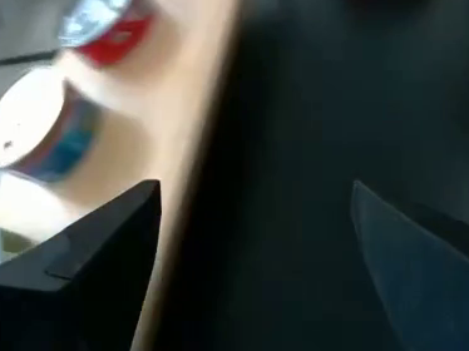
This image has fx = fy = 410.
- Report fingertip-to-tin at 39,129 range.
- 222 mm.
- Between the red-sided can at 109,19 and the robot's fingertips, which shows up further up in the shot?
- The red-sided can at 109,19.
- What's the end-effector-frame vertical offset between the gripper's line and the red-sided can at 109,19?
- 27 mm up.
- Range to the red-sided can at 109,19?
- 326 mm.
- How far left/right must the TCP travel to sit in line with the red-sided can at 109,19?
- 104 mm left.
